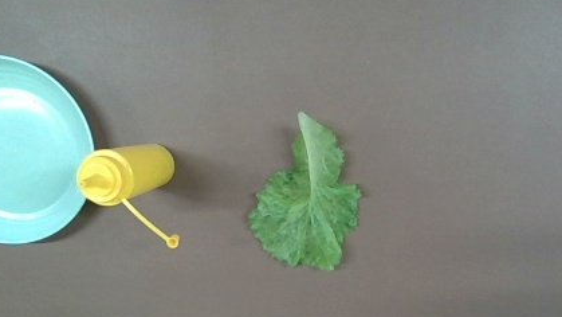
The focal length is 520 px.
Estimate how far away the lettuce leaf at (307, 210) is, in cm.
57.8
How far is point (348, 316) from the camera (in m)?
0.61
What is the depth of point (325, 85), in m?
0.55
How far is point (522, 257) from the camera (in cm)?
58.9
